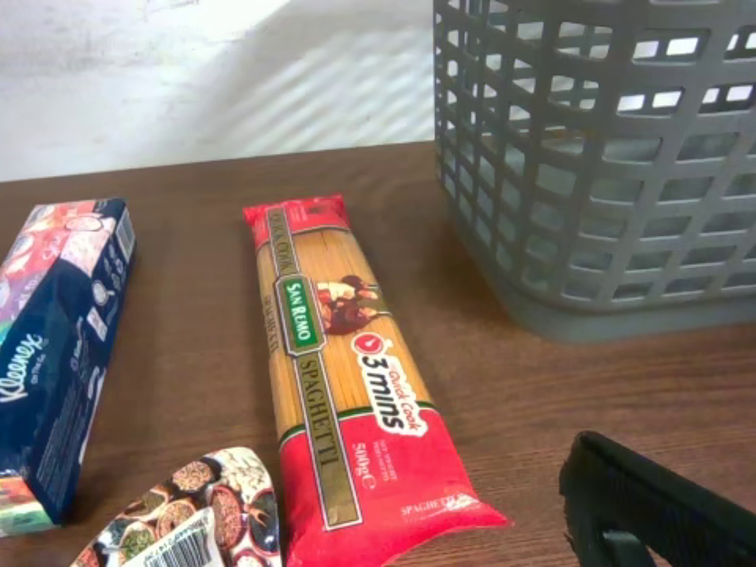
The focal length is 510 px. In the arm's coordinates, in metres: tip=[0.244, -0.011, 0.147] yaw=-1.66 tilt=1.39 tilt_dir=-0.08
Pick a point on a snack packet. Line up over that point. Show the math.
Snack packet: pixel (197, 512)
Going straight down, the gripper lands: below the picture
Error right in the picture: about -0.043 m
Error up in the picture: about 0.040 m
Picture right, in the arm's axes = (cos(yaw), sin(yaw)) = (cos(-1.66), sin(-1.66)) = (-0.089, -0.996)
Picture up, in the arm's axes = (-sin(yaw), cos(yaw)) = (0.996, -0.089)
Move = error right * picture right + error up * picture up = -0.043 * (-0.089, -0.996) + 0.040 * (0.996, -0.089) = (0.044, 0.039) m
New position = tip + move = (0.244, -0.011) + (0.044, 0.039) = (0.288, 0.028) m
Length of the move = sqrt(0.044^2 + 0.039^2) = 0.059 m
Lined up before the move (within 0.02 m)? 0.059 >= 0.02, so no
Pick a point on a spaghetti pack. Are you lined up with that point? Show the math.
Spaghetti pack: pixel (337, 378)
Going straight down, the gripper lands: below the picture
Error right in the picture: about 0.012 m
Error up in the picture: about 0.141 m
Picture right, in the arm's axes = (cos(yaw), sin(yaw)) = (cos(-1.66), sin(-1.66)) = (-0.089, -0.996)
Picture up, in the arm's axes = (-sin(yaw), cos(yaw)) = (0.996, -0.089)
Move = error right * picture right + error up * picture up = 0.012 * (-0.089, -0.996) + 0.141 * (0.996, -0.089) = (0.139, -0.025) m
New position = tip + move = (0.244, -0.011) + (0.139, -0.025) = (0.383, -0.036) m
Length of the move = sqrt(0.139^2 + (-0.025)^2) = 0.141 m
Lined up (within 0.02 m)? 0.141 >= 0.02, so no
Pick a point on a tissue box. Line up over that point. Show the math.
Tissue box: pixel (40, 355)
Going straight down, the gripper lands: below the picture
Error right in the picture: about -0.145 m
Error up in the picture: about 0.136 m
Picture right, in the arm's axes = (cos(yaw), sin(yaw)) = (cos(-1.66), sin(-1.66)) = (-0.089, -0.996)
Picture up, in the arm's axes = (-sin(yaw), cos(yaw)) = (0.996, -0.089)
Move = error right * picture right + error up * picture up = -0.145 * (-0.089, -0.996) + 0.136 * (0.996, -0.089) = (0.148, 0.132) m
New position = tip + move = (0.244, -0.011) + (0.148, 0.132) = (0.392, 0.121) m
Length of the move = sqrt(0.148^2 + 0.132^2) = 0.198 m
Lined up before the move (within 0.02 m)? 0.198 >= 0.02, so no
